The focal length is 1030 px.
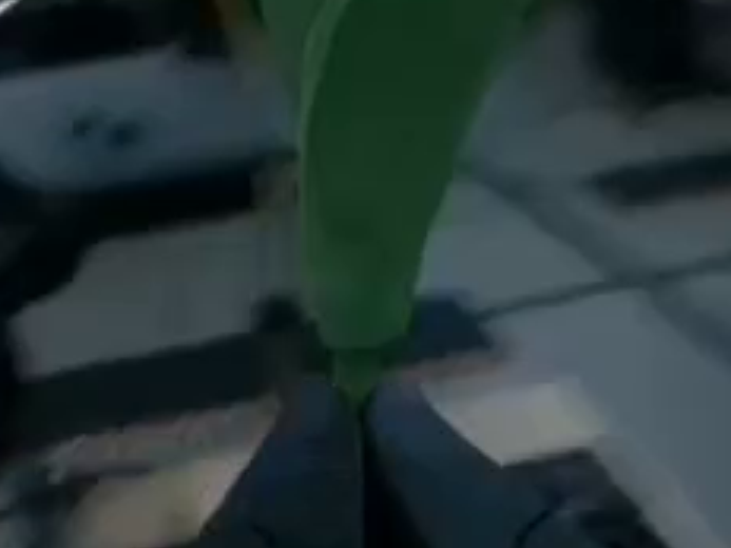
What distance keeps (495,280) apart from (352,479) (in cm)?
294.4

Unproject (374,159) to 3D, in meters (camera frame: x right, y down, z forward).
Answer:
(0.001, -0.012, 0.108)

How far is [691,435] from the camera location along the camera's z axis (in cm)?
218.6

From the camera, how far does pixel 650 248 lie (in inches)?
120.47

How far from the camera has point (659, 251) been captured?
3029 millimetres

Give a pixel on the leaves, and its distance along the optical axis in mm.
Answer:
(425,23), 106 mm

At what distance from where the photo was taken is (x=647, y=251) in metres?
3.04

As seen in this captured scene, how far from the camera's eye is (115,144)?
2.945ft

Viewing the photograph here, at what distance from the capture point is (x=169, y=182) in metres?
0.83

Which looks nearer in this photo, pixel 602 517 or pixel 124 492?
pixel 602 517

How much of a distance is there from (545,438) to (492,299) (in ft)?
7.45

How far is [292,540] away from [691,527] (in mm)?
491

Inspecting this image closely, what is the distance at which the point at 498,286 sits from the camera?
9.672 ft

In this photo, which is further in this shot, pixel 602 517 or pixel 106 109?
pixel 106 109

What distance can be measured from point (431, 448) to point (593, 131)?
4.25 metres

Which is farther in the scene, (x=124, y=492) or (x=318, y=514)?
(x=124, y=492)

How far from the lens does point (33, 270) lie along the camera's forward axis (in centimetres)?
61.0

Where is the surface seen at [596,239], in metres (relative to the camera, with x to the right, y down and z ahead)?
(0.681, -0.106, 3.167)
